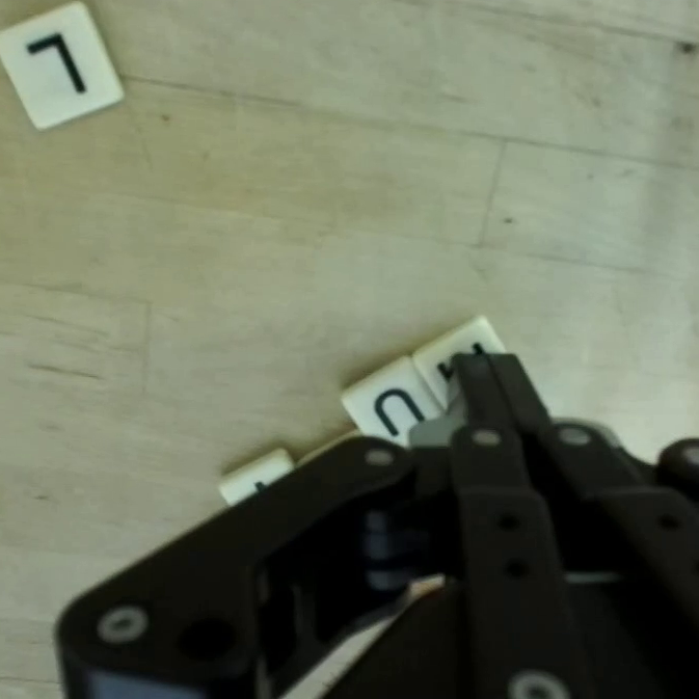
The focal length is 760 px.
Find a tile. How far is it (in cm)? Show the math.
Location: (49, 48)
Endpoints: (14, 85), (105, 47)
Span in the image = √((105 − 14)² + (85 − 47)²) = 99 px
True span ≈ 1.9 cm
Distance from the camera = focal length × true span ÷ span in the image = 760 × 1.9 ÷ 99 = 14.6 cm
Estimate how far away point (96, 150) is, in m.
0.155
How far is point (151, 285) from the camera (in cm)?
16.6
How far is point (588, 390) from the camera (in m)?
0.176
